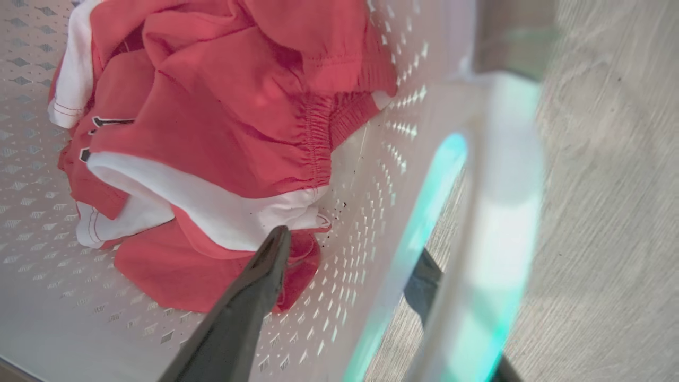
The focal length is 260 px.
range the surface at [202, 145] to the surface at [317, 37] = 3 inches
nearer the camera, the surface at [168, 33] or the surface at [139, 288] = the surface at [168, 33]
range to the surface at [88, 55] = 6 inches
